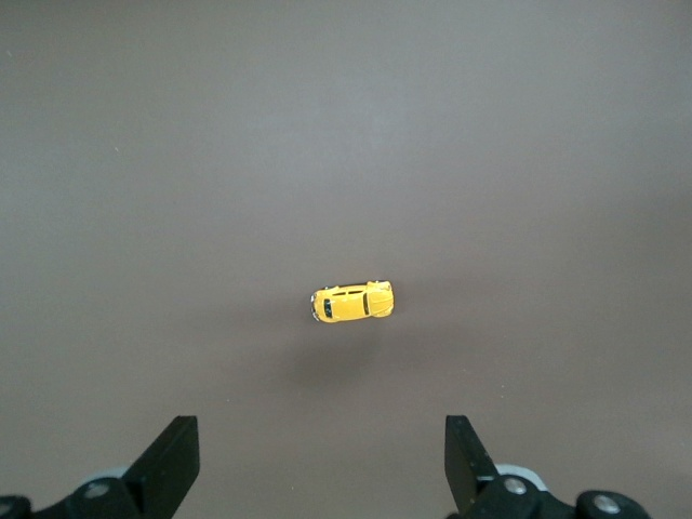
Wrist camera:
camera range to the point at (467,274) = 57.0 cm
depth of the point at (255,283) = 57.2 cm
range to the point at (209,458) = 61.0 cm
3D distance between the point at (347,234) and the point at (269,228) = 10.4 cm
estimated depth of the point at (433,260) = 56.8 cm
